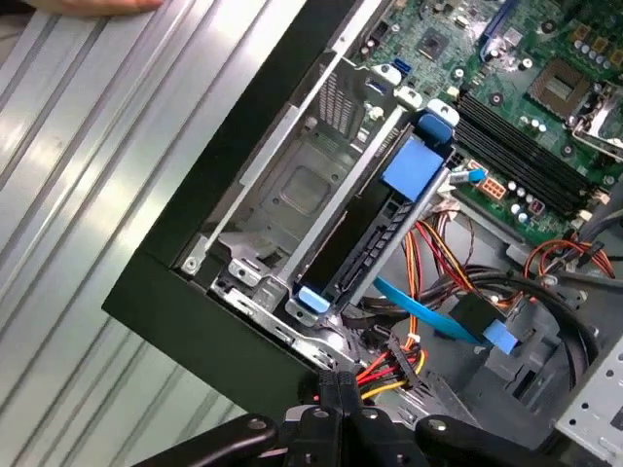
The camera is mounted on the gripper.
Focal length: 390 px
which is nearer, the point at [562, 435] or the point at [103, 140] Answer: the point at [562, 435]
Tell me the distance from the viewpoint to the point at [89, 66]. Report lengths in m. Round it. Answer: 0.35 m
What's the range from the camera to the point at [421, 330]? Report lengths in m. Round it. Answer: 0.35 m
